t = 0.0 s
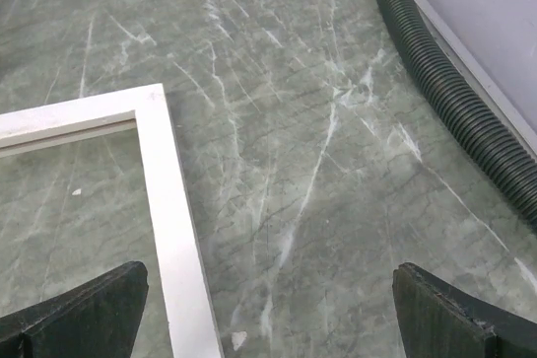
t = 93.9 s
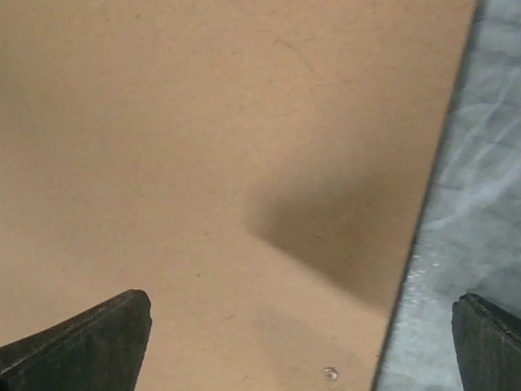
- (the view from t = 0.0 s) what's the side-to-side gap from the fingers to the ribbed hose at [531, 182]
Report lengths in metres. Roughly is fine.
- right 0.14m
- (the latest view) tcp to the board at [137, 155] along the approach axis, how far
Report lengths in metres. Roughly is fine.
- 0.07m
